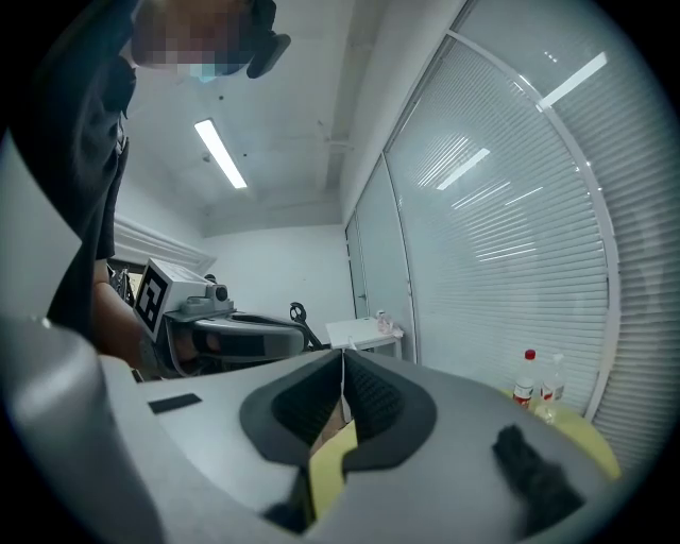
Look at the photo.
| pixel (379, 254)/pixel (296, 150) closer to camera | pixel (379, 254) |
| straight-line distance pixel (354, 266) to pixel (327, 203) (m) | 1.60 |
| distance from camera to pixel (375, 200) (m) | 1.69 |
